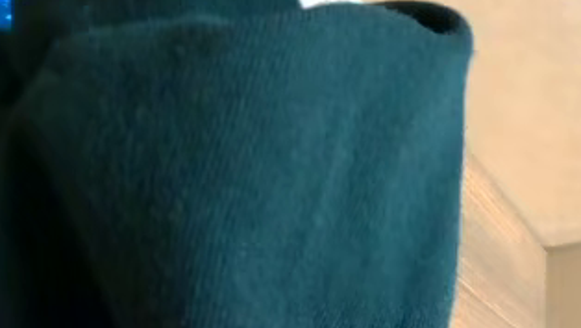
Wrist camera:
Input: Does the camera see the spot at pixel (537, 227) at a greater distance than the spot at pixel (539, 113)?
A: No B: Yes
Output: B: Yes
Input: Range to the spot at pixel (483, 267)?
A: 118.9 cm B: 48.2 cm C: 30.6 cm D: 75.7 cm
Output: D: 75.7 cm
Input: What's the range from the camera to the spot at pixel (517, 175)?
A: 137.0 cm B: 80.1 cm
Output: B: 80.1 cm
